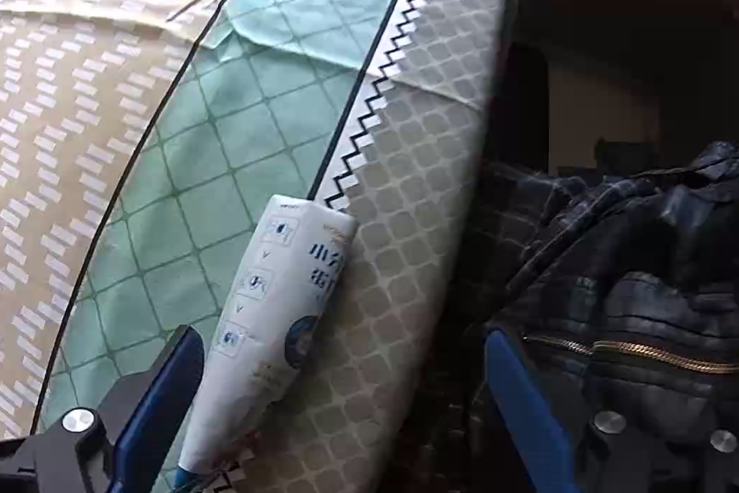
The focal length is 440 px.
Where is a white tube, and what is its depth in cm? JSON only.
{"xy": [268, 317], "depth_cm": 14.4}
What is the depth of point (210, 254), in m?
0.173
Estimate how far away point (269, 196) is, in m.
0.179
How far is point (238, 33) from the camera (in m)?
0.200
